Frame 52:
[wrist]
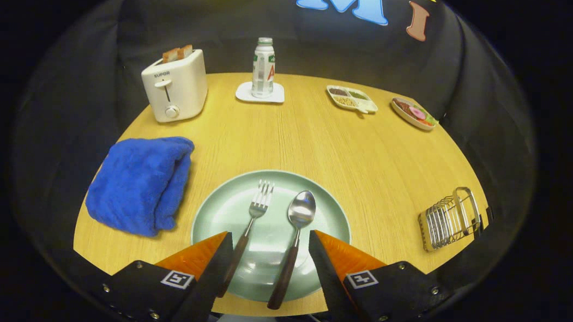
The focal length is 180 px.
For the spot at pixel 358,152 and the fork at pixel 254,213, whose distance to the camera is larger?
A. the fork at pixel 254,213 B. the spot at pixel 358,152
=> B
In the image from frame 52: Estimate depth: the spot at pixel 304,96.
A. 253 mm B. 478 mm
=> B
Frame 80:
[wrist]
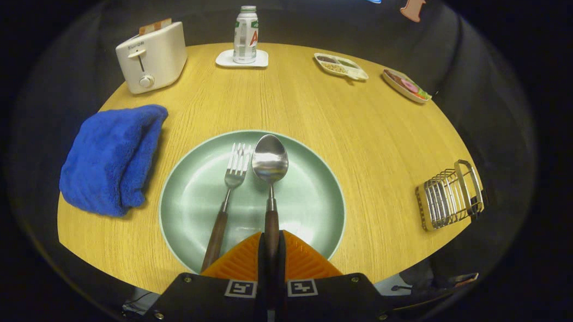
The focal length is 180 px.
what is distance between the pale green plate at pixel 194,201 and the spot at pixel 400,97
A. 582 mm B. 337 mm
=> A
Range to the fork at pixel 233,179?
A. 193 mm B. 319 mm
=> A
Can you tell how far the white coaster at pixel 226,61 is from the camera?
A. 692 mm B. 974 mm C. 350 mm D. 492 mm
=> C
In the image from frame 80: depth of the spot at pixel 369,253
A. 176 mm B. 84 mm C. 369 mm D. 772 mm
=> A
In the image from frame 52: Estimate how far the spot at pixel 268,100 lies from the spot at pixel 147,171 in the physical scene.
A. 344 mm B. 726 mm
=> A
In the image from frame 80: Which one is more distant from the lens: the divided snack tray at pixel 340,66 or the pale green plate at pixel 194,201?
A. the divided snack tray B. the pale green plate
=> A
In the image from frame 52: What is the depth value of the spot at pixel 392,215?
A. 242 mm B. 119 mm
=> A
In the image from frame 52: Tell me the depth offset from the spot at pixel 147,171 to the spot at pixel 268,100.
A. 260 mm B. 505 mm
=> A
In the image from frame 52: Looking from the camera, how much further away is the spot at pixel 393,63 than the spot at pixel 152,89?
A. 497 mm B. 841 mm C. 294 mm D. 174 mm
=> C
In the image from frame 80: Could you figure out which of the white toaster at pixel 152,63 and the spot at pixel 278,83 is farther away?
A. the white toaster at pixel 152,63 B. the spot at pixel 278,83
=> B
